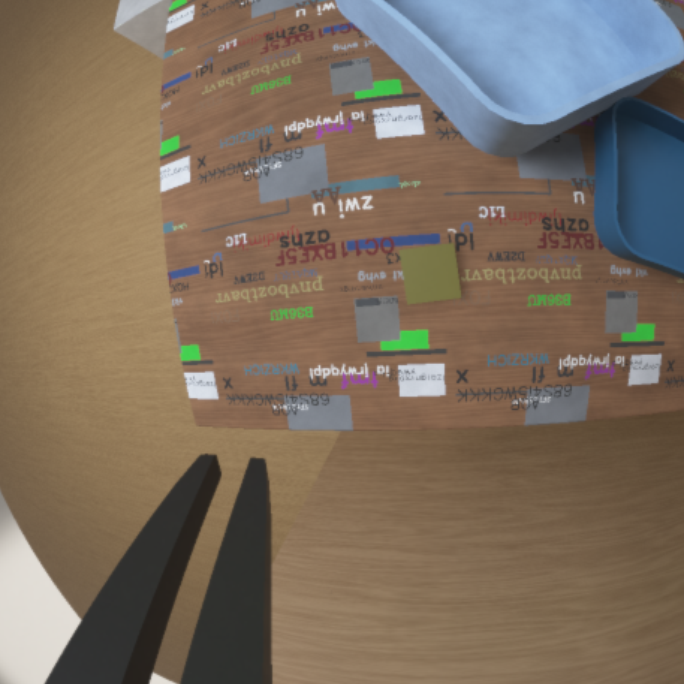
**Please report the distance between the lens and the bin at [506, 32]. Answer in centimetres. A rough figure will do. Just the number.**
23

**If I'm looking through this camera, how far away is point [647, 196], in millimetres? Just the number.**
236

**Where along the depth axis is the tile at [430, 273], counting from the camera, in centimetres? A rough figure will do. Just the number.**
30

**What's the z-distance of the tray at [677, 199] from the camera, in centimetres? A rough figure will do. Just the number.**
23

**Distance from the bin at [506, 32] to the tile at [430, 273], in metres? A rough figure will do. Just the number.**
0.28

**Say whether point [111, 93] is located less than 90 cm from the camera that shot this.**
No

